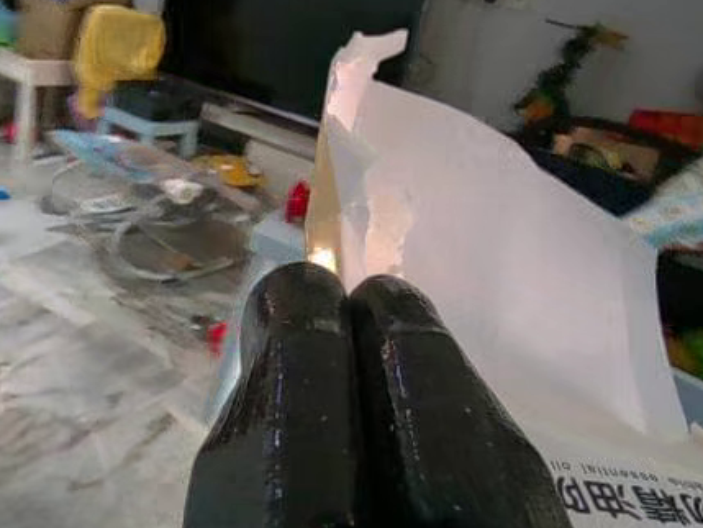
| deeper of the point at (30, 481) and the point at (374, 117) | point at (30, 481) |
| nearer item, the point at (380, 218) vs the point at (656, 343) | point at (380, 218) |
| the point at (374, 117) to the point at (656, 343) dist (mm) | 97 |
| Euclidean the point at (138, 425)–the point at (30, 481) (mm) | 242 |
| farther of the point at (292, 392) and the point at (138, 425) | point at (138, 425) |
